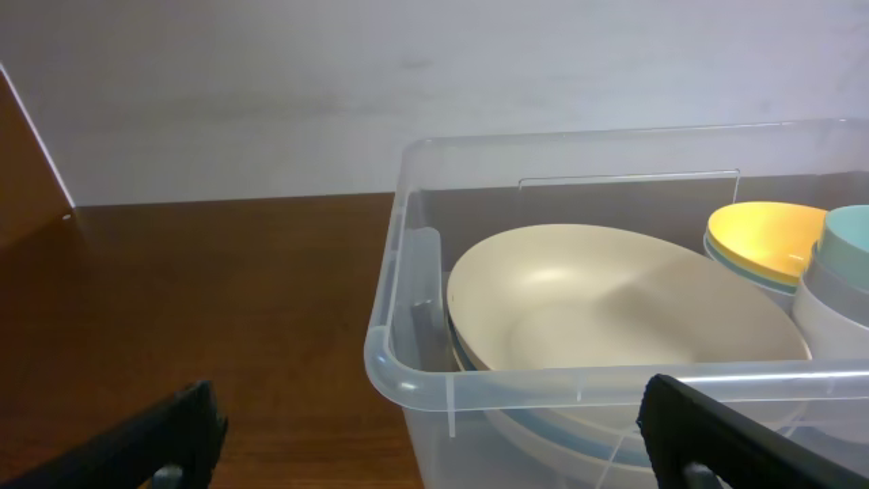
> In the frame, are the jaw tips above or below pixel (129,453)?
above
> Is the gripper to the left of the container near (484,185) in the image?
yes
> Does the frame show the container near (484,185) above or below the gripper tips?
above
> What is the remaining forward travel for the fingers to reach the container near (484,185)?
306 millimeters
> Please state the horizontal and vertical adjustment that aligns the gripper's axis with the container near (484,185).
right: 43 millimeters; down: 53 millimeters
